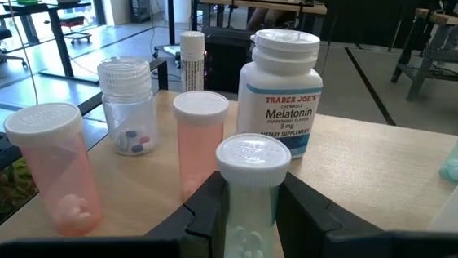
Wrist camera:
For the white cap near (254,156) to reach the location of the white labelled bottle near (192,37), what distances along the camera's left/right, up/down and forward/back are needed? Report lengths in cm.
3.5 cm left; 8.0 cm up; 10.2 cm forward
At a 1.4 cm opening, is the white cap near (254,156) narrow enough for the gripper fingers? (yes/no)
No
